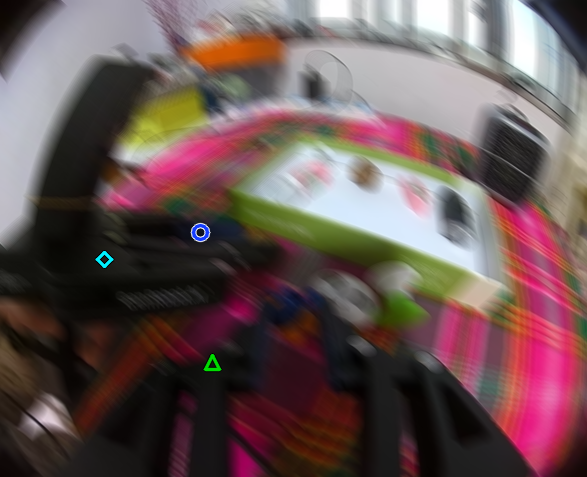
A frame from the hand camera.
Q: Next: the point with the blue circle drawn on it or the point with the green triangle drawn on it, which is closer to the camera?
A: The point with the green triangle drawn on it
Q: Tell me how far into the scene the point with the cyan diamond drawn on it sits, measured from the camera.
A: 6.6 centimetres
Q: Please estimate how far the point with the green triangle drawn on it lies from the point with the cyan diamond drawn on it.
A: 5.8 centimetres
